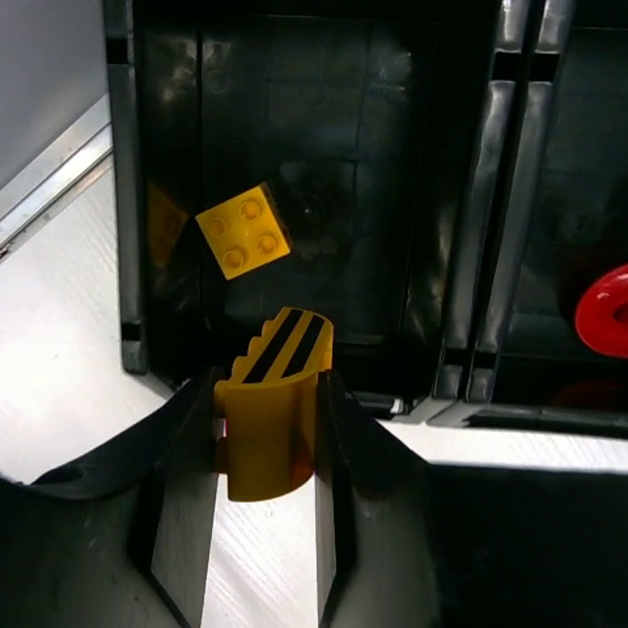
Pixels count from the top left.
the yellow lego located at <242, 232> real width ... 32 mm
the yellow lego located at <242, 232> depth ... 222 mm
